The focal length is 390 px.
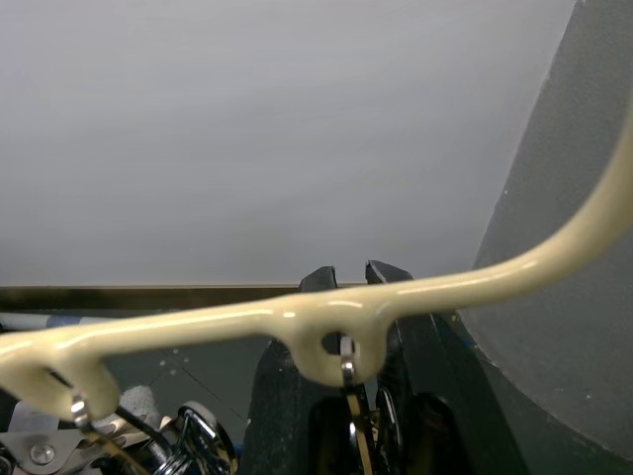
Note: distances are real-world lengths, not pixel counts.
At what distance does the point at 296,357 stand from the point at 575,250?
5.8cm

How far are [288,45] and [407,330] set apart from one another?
2.148 feet

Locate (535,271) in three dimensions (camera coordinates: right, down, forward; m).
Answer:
(0.042, 0.007, 0.074)

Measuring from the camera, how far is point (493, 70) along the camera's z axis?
669 mm

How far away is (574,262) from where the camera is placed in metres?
0.076

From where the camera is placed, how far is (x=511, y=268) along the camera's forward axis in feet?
0.241

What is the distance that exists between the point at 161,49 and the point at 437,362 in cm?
71.2

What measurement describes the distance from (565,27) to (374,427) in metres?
0.781

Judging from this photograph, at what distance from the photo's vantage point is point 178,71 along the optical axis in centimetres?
65.5

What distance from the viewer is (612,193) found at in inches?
3.06

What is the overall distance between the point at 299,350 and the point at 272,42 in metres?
0.659

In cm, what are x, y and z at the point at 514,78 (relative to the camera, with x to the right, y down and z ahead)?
(34.9, -27.6, 67.9)

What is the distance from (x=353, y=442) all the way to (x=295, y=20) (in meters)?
0.660

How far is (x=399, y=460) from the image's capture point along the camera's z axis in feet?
0.216

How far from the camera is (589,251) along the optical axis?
7.6 cm

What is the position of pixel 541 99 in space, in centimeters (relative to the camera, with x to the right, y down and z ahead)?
(40.9, -24.6, 69.9)

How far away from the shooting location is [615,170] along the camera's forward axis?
0.082m

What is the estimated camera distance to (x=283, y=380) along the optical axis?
6.3cm
